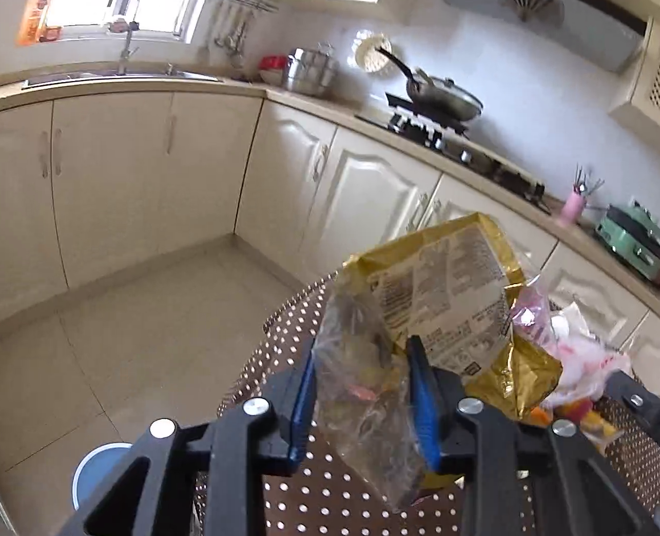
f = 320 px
Prompt: From the camera's point of view, which is nearer: point (143, 302) or point (368, 20)?
Response: Point (143, 302)

Prompt: How far is point (274, 394) from where the picture was taken, in metres? No need to be exact.
Response: Around 0.09 metres

Prompt: Point (503, 207) nearer to the lens than point (360, 509)? Write 1 for yes and 0 for no.
Response: 0

Prompt: Which is nearest the camera out of point (332, 91) and point (402, 19)?
Response: Point (402, 19)

Prompt: In three-dimensional space, how far apart are point (503, 207) and point (143, 302), in metres? No need to be exact.
Response: Around 1.30 metres

